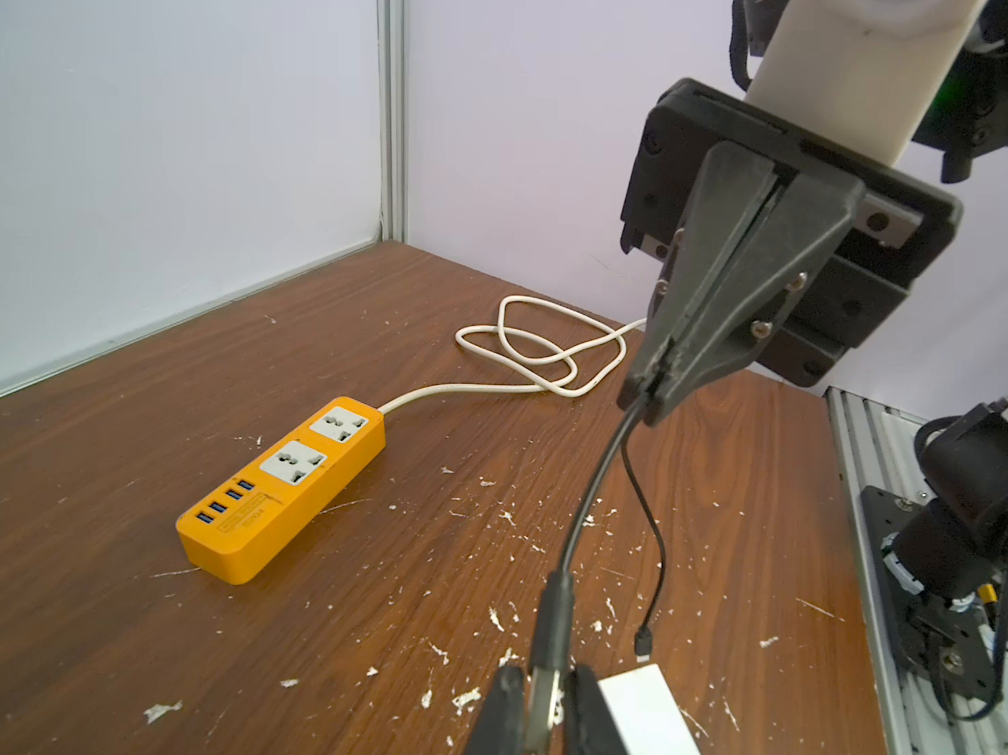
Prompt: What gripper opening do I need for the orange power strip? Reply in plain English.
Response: I'd say 5.7 centimetres.

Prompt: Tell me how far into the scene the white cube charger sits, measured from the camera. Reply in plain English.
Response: I'd estimate 25.8 centimetres.

